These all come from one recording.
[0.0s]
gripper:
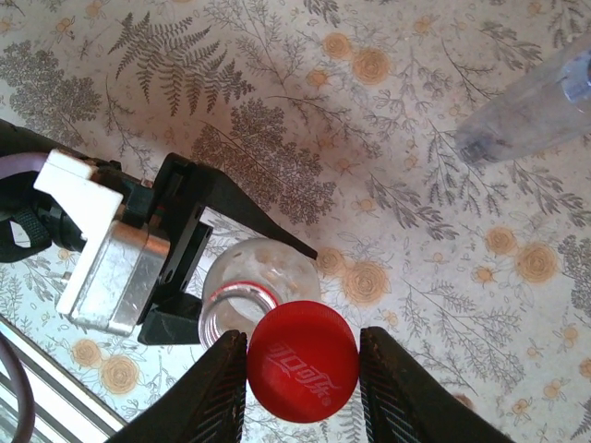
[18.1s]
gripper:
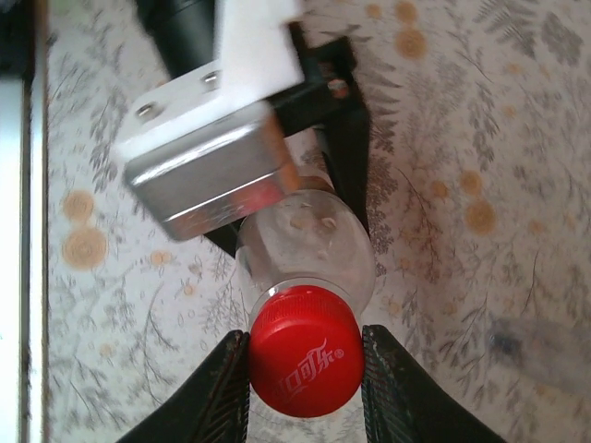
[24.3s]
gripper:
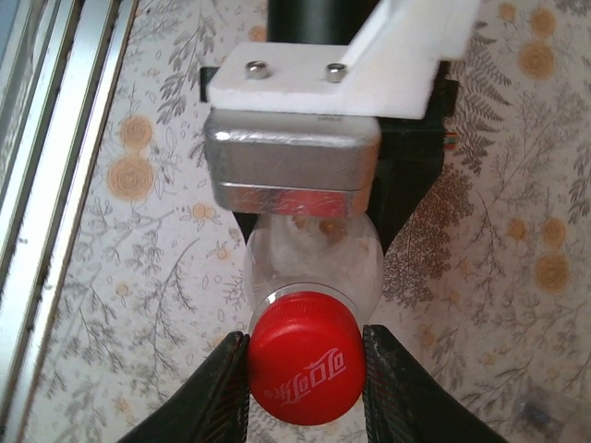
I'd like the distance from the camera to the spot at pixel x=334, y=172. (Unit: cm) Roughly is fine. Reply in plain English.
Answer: Approximately 8 cm.
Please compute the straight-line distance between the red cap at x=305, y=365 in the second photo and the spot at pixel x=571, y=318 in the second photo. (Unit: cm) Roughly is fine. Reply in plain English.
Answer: About 44 cm, straight-line.
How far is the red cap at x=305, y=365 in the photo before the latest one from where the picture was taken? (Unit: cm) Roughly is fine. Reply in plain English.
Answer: Looks like 9 cm.
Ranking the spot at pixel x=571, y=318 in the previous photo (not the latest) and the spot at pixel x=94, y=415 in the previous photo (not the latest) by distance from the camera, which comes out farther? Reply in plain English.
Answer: I think the spot at pixel x=571, y=318 in the previous photo (not the latest).
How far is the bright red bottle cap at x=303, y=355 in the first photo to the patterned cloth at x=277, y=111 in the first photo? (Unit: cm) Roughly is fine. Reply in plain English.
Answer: Best guess: 31 cm.
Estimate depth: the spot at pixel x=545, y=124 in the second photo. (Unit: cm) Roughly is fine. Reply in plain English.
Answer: It's roughly 43 cm from the lens.
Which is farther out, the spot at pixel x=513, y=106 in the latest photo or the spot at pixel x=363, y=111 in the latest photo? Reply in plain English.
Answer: That's the spot at pixel x=513, y=106 in the latest photo.
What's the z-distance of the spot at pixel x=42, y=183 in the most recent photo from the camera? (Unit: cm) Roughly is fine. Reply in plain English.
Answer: I'd say 30 cm.
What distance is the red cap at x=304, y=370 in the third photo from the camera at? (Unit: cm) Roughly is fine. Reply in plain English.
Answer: The camera is 9 cm from the red cap at x=304, y=370 in the third photo.
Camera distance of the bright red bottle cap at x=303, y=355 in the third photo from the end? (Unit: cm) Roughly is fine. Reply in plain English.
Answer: Roughly 9 cm from the viewpoint.
